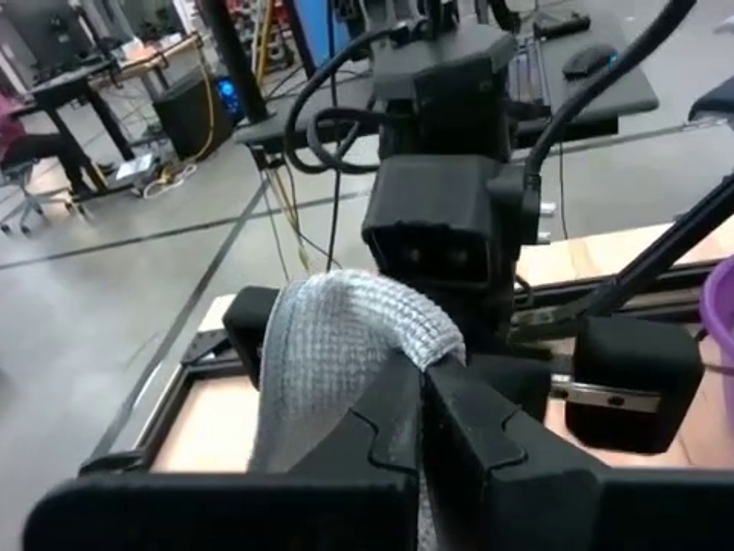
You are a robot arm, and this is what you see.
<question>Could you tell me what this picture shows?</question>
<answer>A black gripper holds a grey textured cloth in front of black robotic equipment, with desks and cables on a grey floor in the background.</answer>
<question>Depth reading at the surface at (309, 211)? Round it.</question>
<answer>10 ft</answer>
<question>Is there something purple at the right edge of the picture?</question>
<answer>Yes, part of a purple object can be seen at the right edge.</answer>
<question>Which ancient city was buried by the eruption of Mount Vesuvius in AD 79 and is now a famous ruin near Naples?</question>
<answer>Pompeii was buried by the eruption of Mount Vesuvius in AD 79.</answer>
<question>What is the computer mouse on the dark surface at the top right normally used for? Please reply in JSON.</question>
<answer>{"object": "computer mouse", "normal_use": "moving a pointer and clicking on things on a computer screen"}</answer>
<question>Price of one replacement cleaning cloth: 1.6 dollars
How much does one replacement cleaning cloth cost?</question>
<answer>One replacement cleaning cloth costs 1.6 dollars.</answer>
